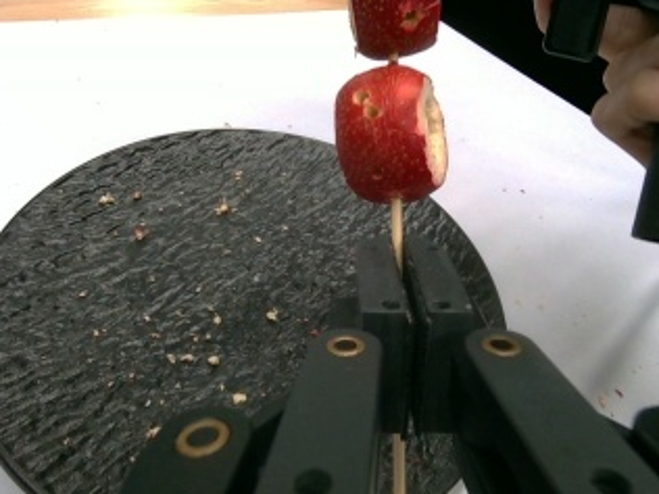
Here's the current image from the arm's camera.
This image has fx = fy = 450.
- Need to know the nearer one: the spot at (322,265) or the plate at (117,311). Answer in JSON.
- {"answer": "plate at (117,311)"}
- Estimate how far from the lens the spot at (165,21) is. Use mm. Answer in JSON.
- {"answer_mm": 383}
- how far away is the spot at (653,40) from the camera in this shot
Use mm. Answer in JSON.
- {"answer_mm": 132}
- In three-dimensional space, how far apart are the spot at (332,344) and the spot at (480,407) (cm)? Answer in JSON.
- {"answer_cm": 2.4}
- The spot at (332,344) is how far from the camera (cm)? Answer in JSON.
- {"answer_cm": 7.3}
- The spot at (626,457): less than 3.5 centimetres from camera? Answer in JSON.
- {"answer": false}
